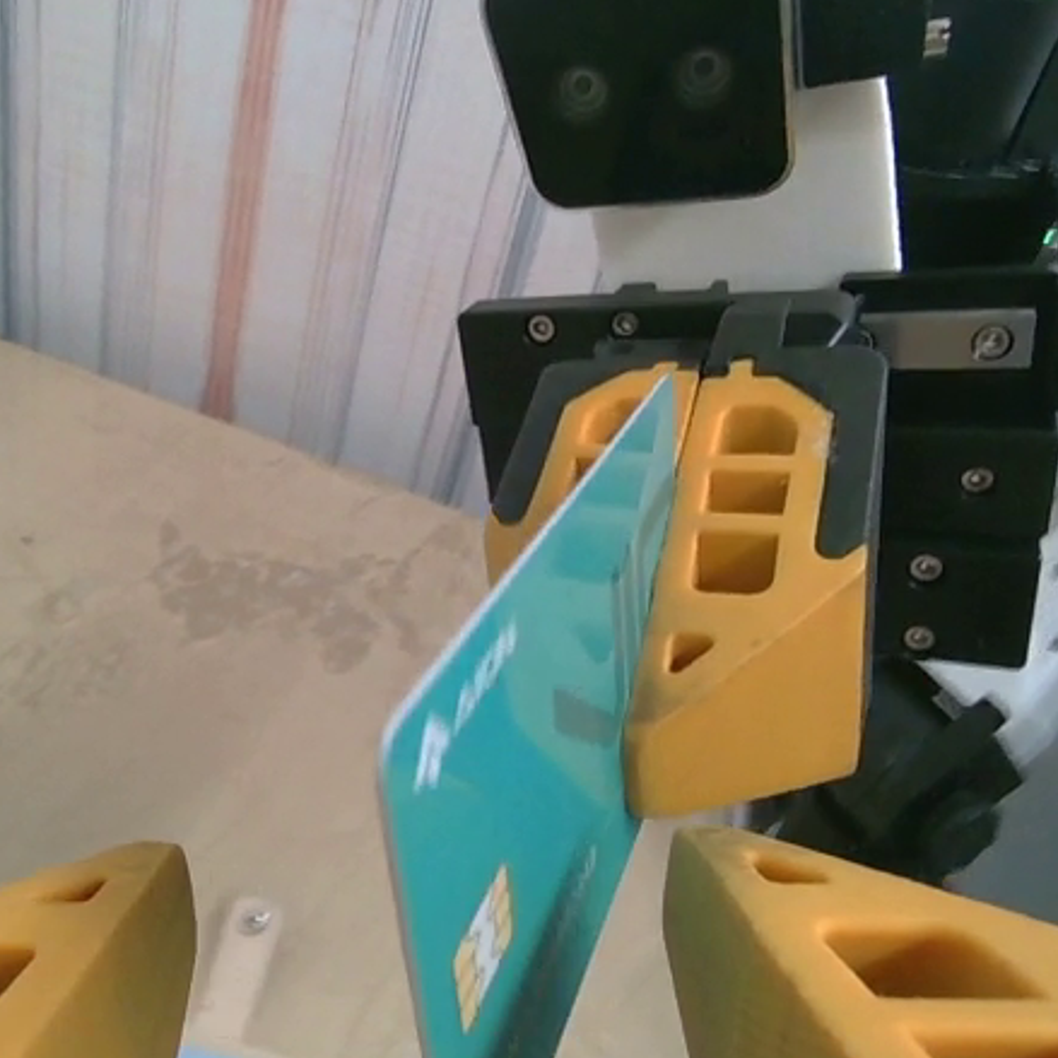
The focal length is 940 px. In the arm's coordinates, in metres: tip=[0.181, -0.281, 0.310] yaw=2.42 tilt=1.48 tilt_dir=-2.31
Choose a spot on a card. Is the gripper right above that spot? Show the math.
Card: at (531, 801)
Spot straight below the gripper: (420, 871)
Error right in the picture ≈ 0.006 m
Error up in the picture ≈ -0.004 m
Picture right, in the arm's axes = (cos(yaw), sin(yaw)) = (cos(2.42), sin(2.42)) = (-0.751, 0.661)
Picture up, in the arm's axes = (-sin(yaw), cos(yaw)) = (-0.661, -0.751)
Move = error right * picture right + error up * picture up = 0.006 * (-0.751, 0.661) + (-0.004) * (-0.661, -0.751) = (-0.002, 0.007) m
Target = tip + move = (0.181, -0.281) + (-0.002, 0.007) = (0.179, -0.274) m
Length of the move = sqrt((-0.002)^2 + 0.007^2) = 0.007 m
Lined up (within 0.02 m)? 0.007 < 0.02, so yes
